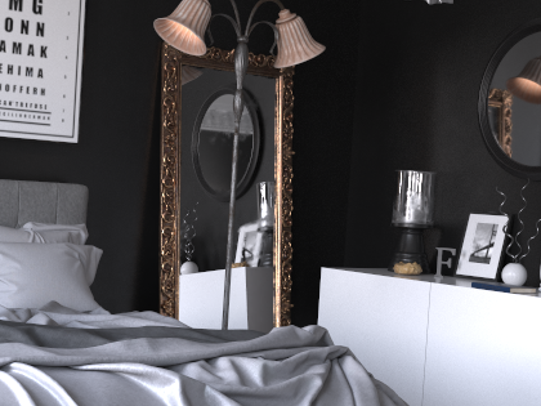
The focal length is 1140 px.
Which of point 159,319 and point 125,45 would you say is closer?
point 159,319

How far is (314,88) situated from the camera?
7.58m

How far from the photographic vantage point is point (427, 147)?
23.8 feet

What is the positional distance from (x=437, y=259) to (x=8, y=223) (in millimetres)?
2661

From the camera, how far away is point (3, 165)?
6.25 m

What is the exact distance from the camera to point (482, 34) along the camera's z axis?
22.7 feet

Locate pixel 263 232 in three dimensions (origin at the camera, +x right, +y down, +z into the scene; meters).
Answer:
(-0.05, 0.19, 7.22)

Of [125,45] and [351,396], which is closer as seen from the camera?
[351,396]

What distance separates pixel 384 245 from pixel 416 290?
119 centimetres

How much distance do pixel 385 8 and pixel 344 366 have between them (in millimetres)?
3764

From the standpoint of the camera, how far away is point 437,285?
621cm

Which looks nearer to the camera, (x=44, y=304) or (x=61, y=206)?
(x=44, y=304)

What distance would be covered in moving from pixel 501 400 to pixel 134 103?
106 inches

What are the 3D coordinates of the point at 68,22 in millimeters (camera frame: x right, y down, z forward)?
(-1128, -1007, 6406)

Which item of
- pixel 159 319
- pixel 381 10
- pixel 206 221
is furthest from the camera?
pixel 381 10

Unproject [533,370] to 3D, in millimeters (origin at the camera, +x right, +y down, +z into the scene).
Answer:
(1306, 831, 5667)

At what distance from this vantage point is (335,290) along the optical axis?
687cm

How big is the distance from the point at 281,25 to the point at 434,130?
51.1 inches

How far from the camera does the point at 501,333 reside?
5.84 meters

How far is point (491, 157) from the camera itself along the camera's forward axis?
6.82 metres

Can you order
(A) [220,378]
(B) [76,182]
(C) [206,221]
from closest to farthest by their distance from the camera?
(A) [220,378]
(B) [76,182]
(C) [206,221]

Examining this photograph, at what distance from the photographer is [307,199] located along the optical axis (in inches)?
299

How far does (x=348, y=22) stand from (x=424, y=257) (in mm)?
1760
